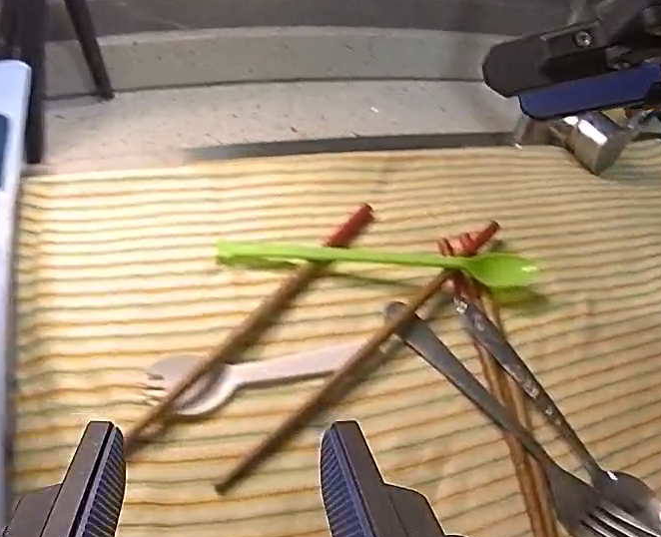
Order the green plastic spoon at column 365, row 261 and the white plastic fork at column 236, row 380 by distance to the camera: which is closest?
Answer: white plastic fork
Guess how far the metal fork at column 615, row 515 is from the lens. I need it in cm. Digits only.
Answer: 24.1
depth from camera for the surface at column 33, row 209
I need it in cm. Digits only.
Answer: 31.0
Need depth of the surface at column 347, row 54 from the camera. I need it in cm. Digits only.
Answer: 53.2
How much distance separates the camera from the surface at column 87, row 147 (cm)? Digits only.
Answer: 42.3
